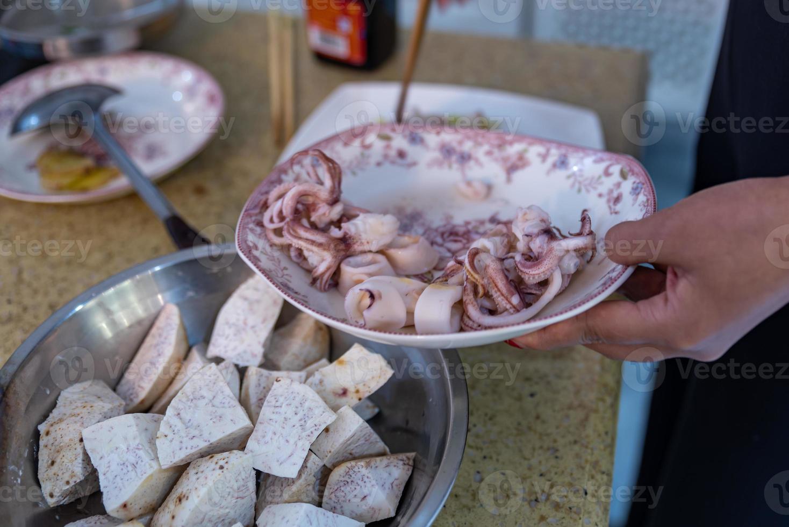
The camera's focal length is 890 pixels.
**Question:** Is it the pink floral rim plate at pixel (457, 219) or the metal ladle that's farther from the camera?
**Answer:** It would be the metal ladle.

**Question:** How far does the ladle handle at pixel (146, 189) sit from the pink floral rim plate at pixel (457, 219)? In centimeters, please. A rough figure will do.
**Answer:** 19 cm or so.

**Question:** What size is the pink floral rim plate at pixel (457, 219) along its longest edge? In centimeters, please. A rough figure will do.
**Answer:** It comes to about 23 cm.

